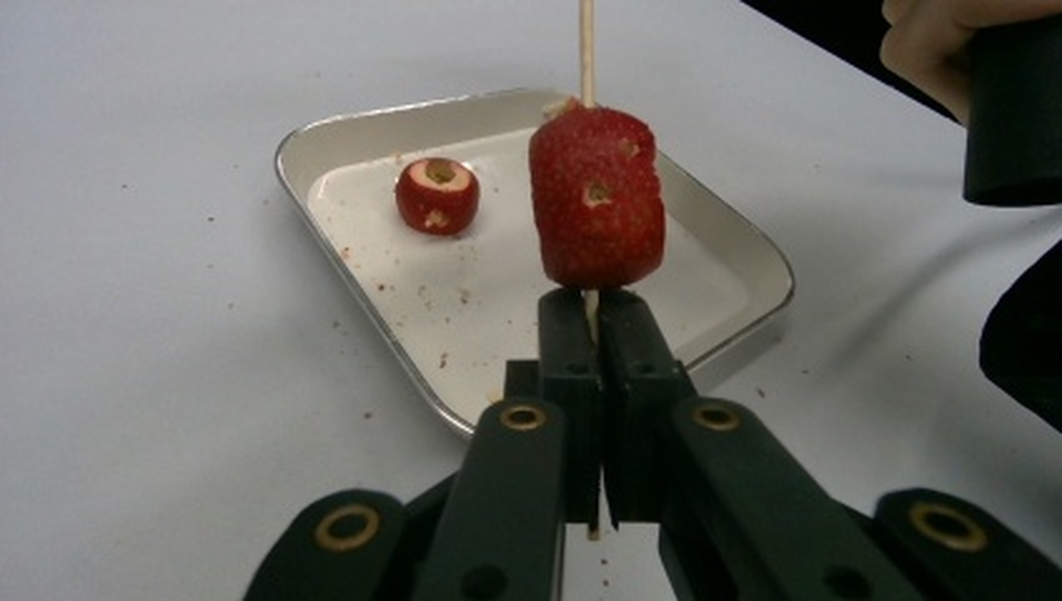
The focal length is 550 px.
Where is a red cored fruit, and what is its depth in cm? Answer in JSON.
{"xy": [437, 189], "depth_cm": 18.4}
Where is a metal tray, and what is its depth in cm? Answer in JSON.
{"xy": [447, 291], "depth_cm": 17.8}
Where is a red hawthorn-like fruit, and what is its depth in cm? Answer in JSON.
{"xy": [592, 154], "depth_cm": 7.7}
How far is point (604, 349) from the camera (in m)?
0.08
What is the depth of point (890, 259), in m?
0.26
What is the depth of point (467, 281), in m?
0.18
